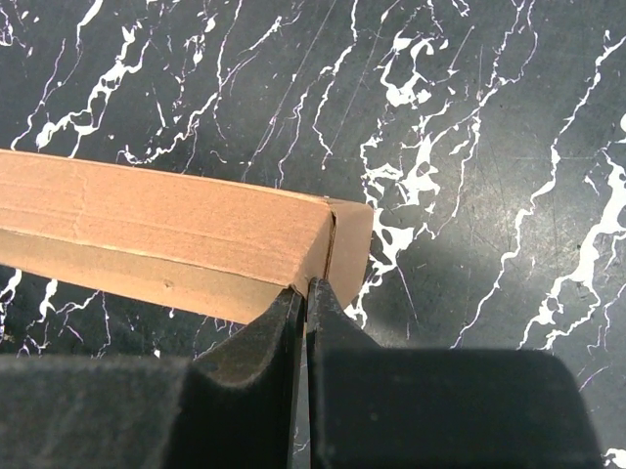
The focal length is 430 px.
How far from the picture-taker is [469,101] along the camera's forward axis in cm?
23.1

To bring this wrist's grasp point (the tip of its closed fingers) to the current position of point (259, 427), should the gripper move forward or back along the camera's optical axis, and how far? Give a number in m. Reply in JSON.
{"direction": "back", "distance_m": 0.083}

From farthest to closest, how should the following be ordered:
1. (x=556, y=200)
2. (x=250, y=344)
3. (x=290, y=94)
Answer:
(x=290, y=94)
(x=556, y=200)
(x=250, y=344)

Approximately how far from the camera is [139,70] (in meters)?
0.291

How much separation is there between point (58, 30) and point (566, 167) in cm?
34.9

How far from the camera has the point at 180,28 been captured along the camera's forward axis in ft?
0.927

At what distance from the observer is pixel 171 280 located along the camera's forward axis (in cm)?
19.0

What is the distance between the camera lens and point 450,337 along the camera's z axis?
0.233 meters

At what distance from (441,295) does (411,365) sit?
0.212 metres

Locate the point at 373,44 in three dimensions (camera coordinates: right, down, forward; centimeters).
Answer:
(3.5, -11.1, 24.7)

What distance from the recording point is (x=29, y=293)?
315 mm

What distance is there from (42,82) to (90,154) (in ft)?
0.229

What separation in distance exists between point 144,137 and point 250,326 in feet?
0.758

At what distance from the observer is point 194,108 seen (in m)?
0.279

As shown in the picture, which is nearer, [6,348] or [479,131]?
[479,131]

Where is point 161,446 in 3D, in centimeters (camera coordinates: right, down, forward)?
(-1.3, 1.8, 3.6)

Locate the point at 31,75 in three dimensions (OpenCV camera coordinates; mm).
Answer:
(-207, -117, 317)

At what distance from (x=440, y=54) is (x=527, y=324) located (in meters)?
0.157

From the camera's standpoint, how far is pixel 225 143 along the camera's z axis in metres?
0.272

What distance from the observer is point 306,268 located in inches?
5.91

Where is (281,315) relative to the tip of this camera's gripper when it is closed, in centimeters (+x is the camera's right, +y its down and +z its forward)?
(-0.5, 0.1, -4.1)

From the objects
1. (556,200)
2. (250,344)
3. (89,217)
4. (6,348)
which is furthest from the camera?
(6,348)

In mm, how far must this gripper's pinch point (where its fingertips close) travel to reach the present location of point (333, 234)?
29

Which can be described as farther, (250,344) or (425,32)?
(425,32)

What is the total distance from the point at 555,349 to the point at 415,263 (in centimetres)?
8.5

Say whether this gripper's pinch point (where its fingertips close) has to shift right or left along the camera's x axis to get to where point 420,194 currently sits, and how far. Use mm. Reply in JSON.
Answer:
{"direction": "right", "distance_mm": 63}

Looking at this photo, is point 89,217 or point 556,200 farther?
point 556,200
